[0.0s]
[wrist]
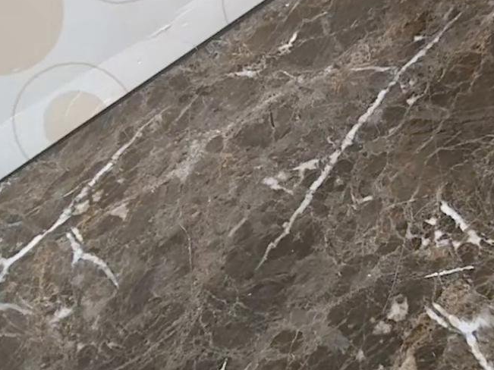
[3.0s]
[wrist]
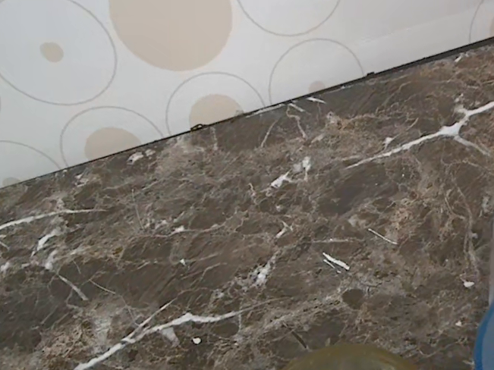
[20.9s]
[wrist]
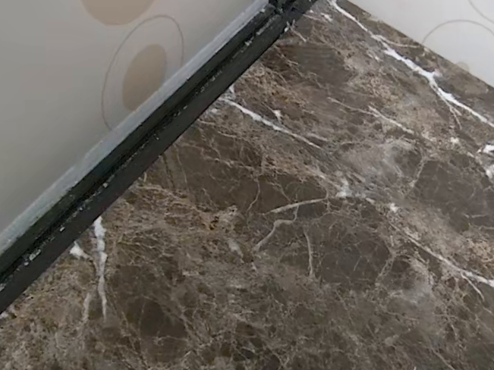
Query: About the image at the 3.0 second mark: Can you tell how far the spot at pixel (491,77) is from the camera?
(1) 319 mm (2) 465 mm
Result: 2
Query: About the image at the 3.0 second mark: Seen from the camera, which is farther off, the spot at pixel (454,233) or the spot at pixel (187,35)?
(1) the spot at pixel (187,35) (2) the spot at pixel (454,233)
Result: 1
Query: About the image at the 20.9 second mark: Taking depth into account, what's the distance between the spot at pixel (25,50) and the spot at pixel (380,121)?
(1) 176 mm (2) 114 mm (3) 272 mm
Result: 3
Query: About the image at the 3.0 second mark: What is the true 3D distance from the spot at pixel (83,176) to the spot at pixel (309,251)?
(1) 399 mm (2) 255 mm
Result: 2
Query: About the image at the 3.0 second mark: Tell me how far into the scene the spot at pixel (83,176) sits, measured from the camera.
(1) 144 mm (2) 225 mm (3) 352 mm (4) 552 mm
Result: 4
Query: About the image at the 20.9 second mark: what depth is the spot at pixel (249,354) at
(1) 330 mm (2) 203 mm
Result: 1
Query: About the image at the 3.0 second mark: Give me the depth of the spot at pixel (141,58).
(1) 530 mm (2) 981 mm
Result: 1
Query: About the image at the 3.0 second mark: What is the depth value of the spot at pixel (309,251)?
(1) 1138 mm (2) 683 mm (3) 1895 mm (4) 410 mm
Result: 4
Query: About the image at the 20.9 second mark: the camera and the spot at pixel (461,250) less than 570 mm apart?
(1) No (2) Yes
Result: 2
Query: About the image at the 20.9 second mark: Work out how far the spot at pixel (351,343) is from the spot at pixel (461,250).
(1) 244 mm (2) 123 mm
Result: 2
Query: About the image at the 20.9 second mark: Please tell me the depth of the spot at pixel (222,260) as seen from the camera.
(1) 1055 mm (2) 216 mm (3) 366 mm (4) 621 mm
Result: 3
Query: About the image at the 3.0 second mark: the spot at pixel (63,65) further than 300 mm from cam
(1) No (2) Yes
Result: 2
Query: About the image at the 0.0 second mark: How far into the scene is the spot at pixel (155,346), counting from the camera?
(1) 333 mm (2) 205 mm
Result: 1
